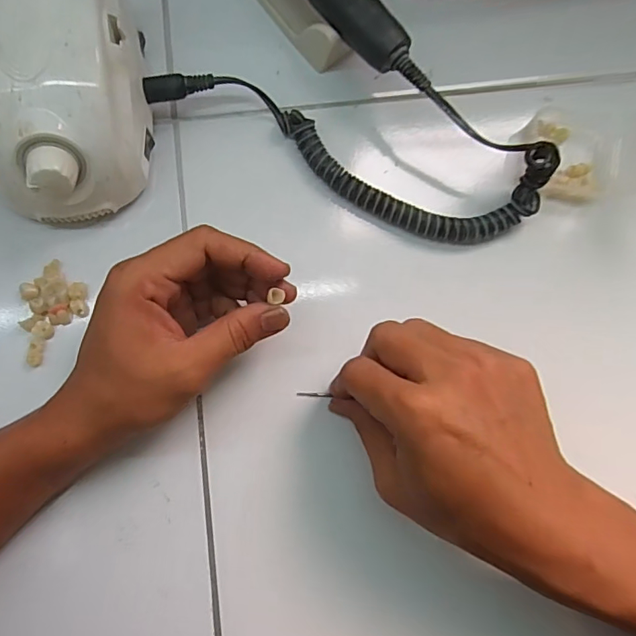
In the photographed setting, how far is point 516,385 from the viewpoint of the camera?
263mm

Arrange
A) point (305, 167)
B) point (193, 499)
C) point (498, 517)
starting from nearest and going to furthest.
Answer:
point (498, 517) < point (193, 499) < point (305, 167)

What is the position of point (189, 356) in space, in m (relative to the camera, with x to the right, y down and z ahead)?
(-0.069, 0.021, 0.248)

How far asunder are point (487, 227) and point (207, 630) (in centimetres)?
31.6

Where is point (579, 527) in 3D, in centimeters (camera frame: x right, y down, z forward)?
(11.7, 9.7, 24.6)

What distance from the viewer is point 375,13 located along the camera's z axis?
31.7cm

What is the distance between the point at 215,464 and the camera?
311mm

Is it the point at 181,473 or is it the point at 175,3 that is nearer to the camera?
the point at 181,473

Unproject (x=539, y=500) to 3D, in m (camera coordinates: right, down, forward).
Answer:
(0.098, 0.085, 0.243)

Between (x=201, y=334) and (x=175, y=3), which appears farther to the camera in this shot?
(x=175, y=3)

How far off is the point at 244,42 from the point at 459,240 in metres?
0.209

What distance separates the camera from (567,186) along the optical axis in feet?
1.204

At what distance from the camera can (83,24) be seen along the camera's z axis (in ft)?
0.835

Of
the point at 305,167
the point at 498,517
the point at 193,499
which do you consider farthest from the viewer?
the point at 305,167

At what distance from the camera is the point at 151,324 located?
0.246 m

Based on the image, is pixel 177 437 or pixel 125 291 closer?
pixel 125 291

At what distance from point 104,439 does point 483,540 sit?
195 millimetres

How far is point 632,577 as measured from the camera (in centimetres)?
24.5

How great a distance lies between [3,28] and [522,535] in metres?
0.368

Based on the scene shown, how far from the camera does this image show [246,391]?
321mm

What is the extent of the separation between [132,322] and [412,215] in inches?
7.73

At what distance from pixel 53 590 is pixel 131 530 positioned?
0.199 feet

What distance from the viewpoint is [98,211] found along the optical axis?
1.007 ft
